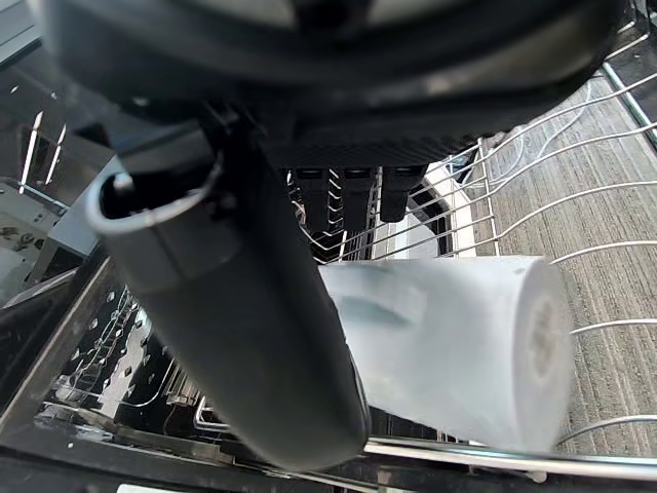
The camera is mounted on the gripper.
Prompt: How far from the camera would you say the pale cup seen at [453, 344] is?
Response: The pale cup seen at [453, 344] is at a depth of 0.100 meters.

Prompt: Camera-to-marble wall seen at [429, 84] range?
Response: I can't tell, because I don't see any marble wall.

